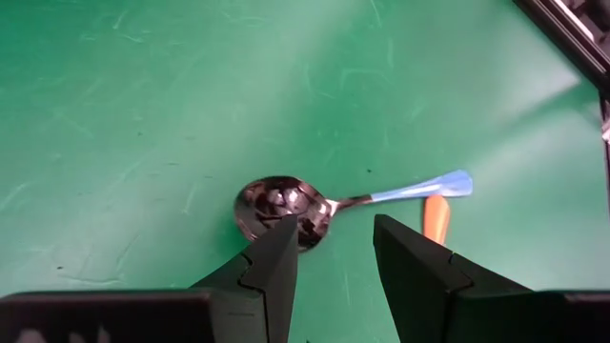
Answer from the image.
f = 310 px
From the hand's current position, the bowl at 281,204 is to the left.
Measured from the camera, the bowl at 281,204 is 132 millimeters away.
